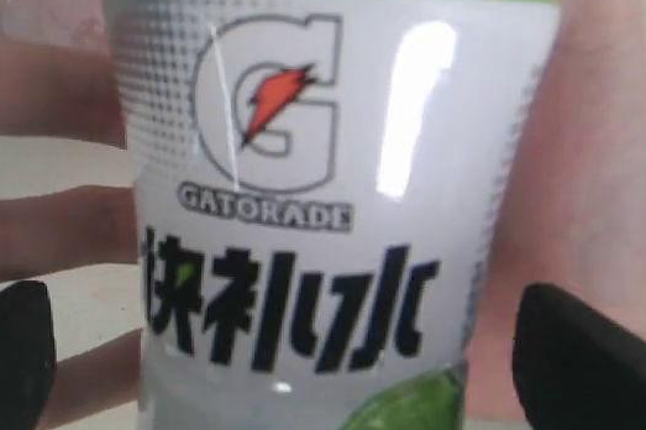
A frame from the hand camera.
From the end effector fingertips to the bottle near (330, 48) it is 65 millimeters.
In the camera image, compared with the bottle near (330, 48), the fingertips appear lower.
